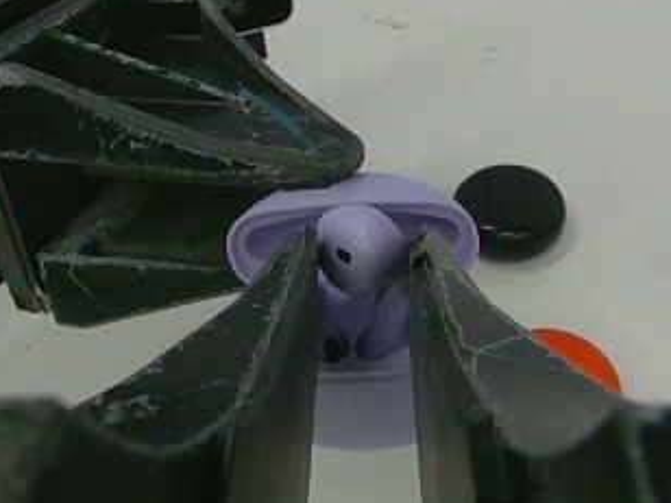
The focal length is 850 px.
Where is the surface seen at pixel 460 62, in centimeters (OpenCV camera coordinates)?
(6.9, -10.4, 45.6)

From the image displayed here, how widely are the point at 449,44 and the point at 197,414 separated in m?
0.422

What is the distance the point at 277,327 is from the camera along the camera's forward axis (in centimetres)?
10.0

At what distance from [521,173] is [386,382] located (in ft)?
0.734

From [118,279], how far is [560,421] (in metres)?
0.136

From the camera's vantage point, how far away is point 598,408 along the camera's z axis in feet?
0.243

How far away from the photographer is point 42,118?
17.3 centimetres

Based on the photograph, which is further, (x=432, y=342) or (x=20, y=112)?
(x=20, y=112)

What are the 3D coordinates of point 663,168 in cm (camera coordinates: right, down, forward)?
(15.2, -3.8, 38.5)

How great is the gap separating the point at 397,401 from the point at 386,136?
0.879 feet

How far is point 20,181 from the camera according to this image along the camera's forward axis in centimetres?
18.8

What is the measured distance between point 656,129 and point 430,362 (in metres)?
0.349

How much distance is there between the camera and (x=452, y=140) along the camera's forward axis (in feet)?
1.364

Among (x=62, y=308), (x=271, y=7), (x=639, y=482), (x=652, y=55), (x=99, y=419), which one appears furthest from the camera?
(x=652, y=55)

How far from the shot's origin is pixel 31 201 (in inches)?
7.54

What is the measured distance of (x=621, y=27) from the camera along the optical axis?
46.1 centimetres

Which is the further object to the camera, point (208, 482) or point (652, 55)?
point (652, 55)

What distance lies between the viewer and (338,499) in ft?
0.993

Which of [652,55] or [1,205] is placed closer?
[1,205]

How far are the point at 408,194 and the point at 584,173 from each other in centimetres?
25.5

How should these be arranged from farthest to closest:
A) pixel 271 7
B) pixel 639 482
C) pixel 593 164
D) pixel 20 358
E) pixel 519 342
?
pixel 593 164, pixel 20 358, pixel 271 7, pixel 519 342, pixel 639 482

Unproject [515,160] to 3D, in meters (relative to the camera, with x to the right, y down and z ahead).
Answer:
(0.086, -0.044, 0.401)

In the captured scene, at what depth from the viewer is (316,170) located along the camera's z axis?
0.530 ft
